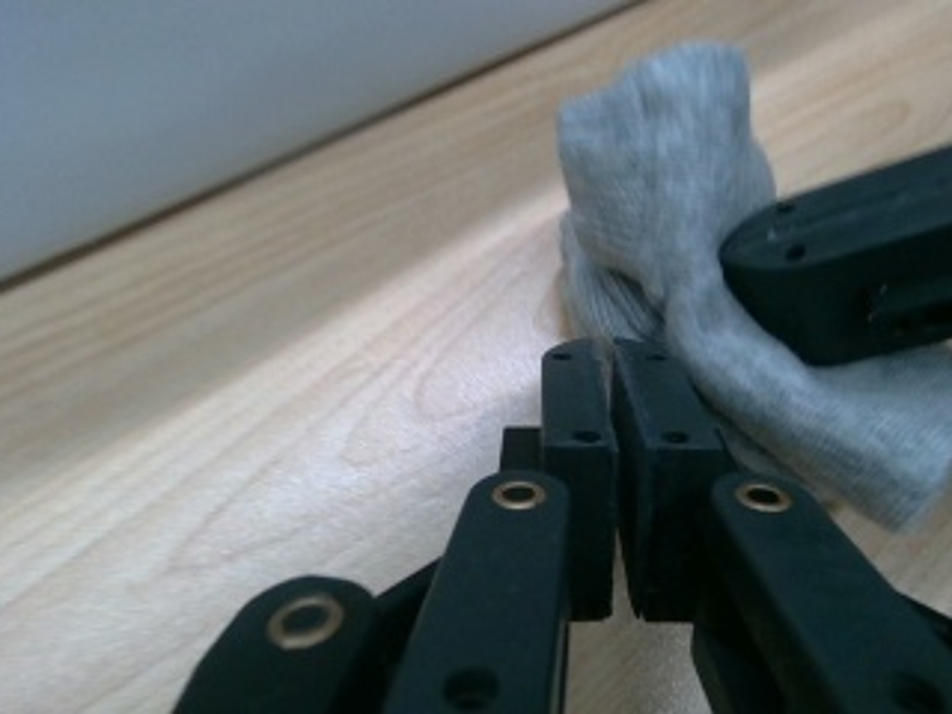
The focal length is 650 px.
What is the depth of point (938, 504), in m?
0.115
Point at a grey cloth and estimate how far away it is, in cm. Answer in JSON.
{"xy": [864, 423], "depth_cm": 8.4}
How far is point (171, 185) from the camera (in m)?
0.134
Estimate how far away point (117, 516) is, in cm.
10.6
